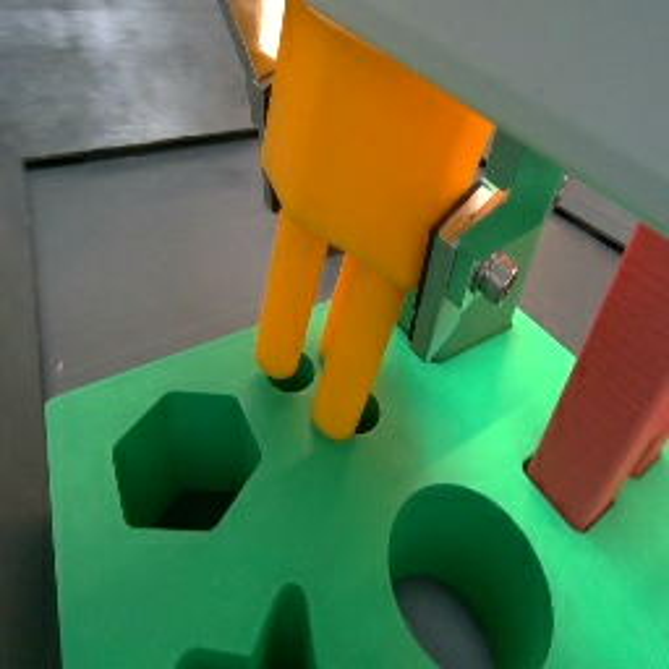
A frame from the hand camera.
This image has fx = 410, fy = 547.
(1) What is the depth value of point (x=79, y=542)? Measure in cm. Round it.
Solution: Approx. 13 cm.
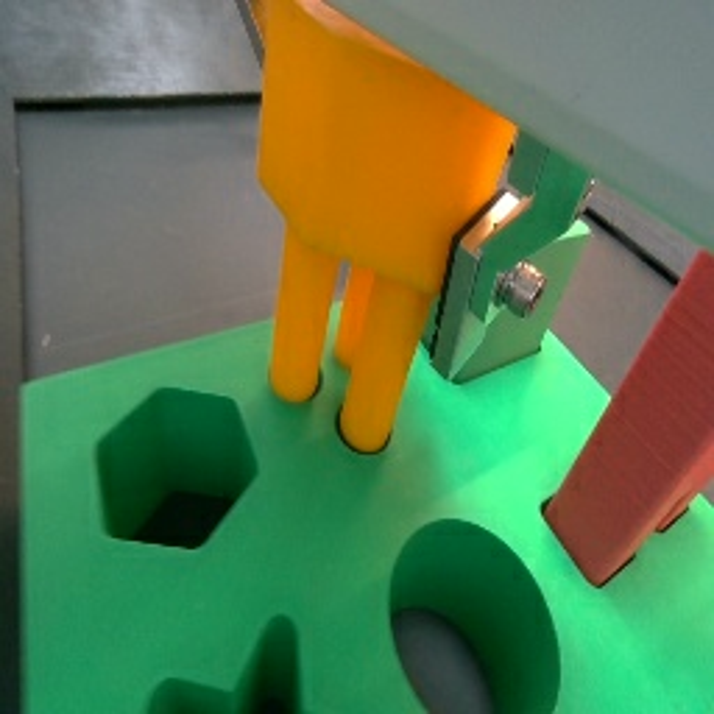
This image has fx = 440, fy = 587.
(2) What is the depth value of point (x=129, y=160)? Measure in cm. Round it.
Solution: Approx. 36 cm.
